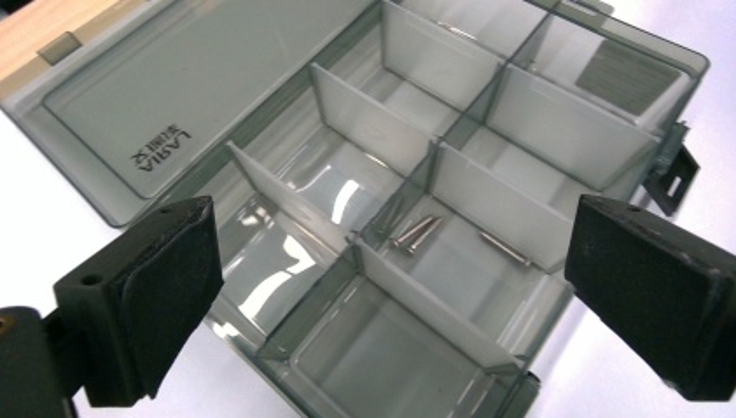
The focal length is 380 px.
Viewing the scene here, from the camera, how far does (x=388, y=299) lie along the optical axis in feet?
0.513

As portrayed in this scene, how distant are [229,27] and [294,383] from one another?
0.664 ft

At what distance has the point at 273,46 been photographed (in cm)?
21.9

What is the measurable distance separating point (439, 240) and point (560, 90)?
77 mm

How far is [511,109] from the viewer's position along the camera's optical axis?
0.170m

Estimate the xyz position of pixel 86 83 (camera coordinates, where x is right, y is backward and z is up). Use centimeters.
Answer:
(-16.1, -21.4, 7.2)

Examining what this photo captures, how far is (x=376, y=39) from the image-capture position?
0.209 m

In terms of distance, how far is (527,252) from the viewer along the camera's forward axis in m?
0.157

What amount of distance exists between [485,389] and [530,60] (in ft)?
0.521

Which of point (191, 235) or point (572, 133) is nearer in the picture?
point (191, 235)

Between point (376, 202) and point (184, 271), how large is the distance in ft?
0.361

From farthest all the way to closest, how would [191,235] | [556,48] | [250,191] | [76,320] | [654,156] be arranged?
[556,48] > [250,191] > [654,156] > [191,235] > [76,320]

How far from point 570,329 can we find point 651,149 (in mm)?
74

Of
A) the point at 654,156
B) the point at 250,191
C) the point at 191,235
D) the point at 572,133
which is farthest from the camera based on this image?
the point at 250,191

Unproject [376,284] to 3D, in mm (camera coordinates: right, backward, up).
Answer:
(4, -159, -31)

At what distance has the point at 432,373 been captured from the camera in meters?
0.145

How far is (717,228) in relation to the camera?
0.165 metres

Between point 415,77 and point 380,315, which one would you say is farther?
point 415,77

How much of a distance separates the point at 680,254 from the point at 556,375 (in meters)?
0.100

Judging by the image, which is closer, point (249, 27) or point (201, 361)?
point (201, 361)

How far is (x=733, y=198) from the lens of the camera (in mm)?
170

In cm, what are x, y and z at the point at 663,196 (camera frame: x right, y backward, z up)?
(11.8, -15.0, 0.5)

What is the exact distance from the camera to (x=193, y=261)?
7.8 cm
